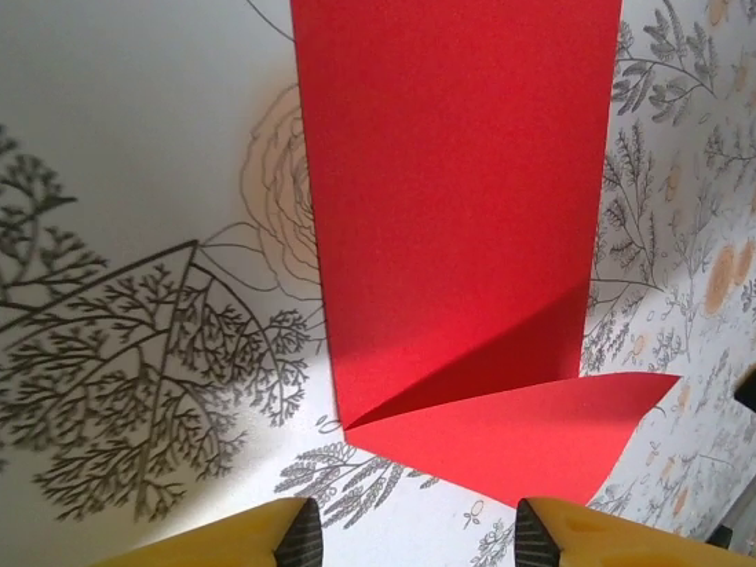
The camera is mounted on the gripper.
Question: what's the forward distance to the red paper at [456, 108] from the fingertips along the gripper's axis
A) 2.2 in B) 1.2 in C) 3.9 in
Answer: A

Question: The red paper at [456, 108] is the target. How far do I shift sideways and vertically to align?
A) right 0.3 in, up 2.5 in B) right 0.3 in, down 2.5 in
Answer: A

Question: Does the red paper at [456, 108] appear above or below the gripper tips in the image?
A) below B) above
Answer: B

